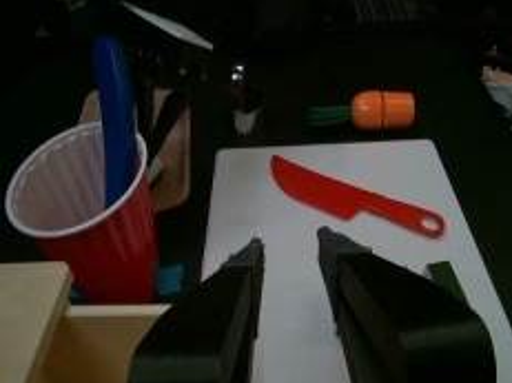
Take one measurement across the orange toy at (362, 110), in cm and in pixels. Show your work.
Physical size ≈ 11.8 cm
Opposite edges: (311, 110), (413, 110)
Size in pixels = 413 - 311 = 102 px
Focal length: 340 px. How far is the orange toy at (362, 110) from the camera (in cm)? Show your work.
Distance from the camera = focal length * physical size / size in pixels = 340 * 11.8 / 102 = 39.3 cm
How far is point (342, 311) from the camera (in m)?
0.121
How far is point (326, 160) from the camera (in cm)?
38.3
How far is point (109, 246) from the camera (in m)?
0.232
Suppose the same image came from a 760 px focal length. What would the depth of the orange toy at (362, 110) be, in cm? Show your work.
Distance from the camera = focal length * physical size / size in pixels = 760 * 11.8 / 102 = 87.9 cm
